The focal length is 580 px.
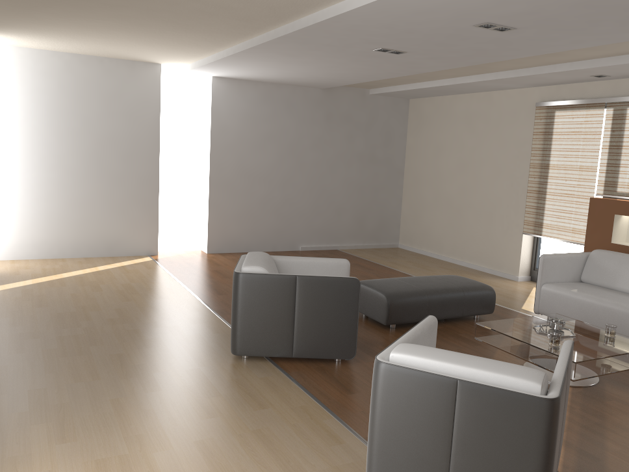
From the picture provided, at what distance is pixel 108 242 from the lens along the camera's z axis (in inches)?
305

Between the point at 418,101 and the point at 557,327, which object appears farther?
the point at 418,101

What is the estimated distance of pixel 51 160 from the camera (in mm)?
7278

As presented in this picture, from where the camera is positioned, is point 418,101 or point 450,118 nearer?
point 450,118

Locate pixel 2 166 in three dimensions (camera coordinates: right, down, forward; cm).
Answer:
(-378, -85, 704)

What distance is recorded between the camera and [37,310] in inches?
204

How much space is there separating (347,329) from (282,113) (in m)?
5.16

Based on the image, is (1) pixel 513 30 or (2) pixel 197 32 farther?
(2) pixel 197 32

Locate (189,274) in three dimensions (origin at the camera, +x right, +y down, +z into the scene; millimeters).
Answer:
(-1510, 459, 6980)

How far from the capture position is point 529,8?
3653 mm

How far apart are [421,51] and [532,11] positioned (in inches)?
66.4

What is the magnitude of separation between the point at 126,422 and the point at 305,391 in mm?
1112

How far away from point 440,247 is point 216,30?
5.10m

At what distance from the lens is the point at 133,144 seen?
770cm

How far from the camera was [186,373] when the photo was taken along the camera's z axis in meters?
3.91

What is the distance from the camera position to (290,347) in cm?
416

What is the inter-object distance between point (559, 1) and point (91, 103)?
19.2 feet

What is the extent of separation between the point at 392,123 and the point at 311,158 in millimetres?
1595

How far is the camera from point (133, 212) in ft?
25.7

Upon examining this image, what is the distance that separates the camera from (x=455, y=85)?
24.8 ft

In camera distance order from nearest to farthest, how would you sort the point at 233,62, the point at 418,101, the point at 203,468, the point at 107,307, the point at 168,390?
the point at 203,468 < the point at 168,390 < the point at 107,307 < the point at 233,62 < the point at 418,101

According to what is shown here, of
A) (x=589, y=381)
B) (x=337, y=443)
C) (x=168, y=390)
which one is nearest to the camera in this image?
(x=337, y=443)

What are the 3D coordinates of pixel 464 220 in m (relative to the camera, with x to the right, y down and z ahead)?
(2.22, -0.24, 8.48)
